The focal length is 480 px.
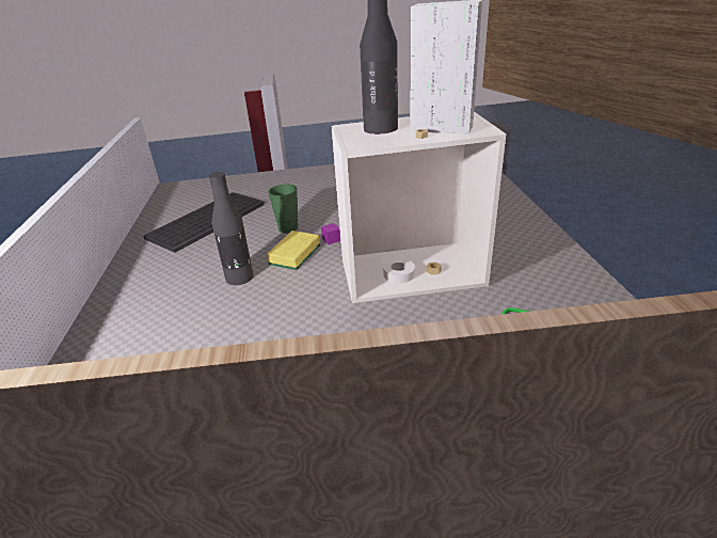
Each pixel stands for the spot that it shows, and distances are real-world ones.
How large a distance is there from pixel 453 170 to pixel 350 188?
208 mm

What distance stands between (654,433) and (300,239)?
0.77 metres

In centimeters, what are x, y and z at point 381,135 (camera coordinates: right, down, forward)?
(3.8, -22.7, 81.0)

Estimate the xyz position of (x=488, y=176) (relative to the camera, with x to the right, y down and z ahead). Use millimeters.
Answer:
(223, -160, 839)

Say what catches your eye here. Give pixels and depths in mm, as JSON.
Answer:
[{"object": "block", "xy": [331, 233], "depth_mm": 1081}, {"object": "sponge", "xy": [293, 250], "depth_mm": 1025}, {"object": "keyboard", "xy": [196, 224], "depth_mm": 1187}]

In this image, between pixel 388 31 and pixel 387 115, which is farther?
pixel 387 115

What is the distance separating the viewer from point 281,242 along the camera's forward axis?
1056 mm

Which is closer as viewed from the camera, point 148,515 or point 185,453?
point 185,453

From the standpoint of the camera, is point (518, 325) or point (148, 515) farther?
point (148, 515)

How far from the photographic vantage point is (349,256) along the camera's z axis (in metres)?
0.85

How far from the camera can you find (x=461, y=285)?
918 millimetres

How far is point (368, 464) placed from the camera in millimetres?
420

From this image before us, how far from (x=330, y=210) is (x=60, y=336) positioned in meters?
0.68

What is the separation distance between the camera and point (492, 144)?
805mm

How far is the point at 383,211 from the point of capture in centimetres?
98.5

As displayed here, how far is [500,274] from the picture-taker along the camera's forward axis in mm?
956

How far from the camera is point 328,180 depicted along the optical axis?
1421mm

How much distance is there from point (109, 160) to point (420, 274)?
81.3 cm
